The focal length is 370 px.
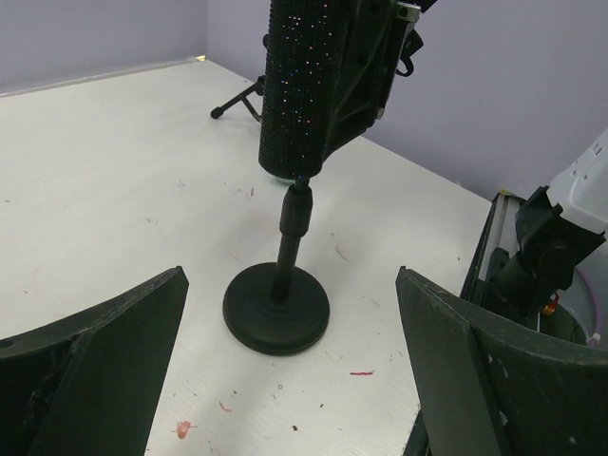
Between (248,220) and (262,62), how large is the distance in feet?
1.69

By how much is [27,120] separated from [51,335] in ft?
1.93

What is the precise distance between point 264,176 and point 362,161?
209mm

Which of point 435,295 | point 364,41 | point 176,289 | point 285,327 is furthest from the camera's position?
point 285,327

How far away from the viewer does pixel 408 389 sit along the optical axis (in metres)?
0.36

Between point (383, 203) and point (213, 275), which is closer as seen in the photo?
point (213, 275)

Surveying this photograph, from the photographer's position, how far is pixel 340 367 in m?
0.36

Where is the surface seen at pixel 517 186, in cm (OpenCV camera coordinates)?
(40.5, -8.8, 70.9)

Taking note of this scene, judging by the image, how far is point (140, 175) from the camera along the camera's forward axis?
19.61 inches

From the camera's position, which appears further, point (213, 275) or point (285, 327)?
point (213, 275)

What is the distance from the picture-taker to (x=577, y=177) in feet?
1.24

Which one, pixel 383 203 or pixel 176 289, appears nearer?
pixel 176 289

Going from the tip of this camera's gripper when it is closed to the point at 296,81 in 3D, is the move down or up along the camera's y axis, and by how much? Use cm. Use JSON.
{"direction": "up", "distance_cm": 9.5}

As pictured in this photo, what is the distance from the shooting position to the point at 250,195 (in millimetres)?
525

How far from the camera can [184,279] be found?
0.15m

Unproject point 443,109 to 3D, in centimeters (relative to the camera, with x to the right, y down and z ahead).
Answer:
(26.1, -23.4, 70.6)

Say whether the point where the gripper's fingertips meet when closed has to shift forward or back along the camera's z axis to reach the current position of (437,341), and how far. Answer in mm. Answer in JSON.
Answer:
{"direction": "back", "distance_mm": 43}

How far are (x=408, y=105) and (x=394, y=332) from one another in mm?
496

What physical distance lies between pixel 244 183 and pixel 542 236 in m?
0.38

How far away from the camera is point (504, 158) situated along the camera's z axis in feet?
2.28

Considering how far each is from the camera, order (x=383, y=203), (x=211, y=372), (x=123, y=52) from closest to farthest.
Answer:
(x=211, y=372)
(x=383, y=203)
(x=123, y=52)

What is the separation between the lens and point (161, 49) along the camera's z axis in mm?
791

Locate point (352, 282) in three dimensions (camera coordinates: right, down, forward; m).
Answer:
(0.056, 0.060, 0.448)

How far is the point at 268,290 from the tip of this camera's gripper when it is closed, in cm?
23.6

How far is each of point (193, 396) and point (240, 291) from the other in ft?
0.36

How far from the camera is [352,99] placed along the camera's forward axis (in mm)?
288

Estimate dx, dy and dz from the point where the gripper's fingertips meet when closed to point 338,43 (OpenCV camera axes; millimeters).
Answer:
(22, -113, 35)
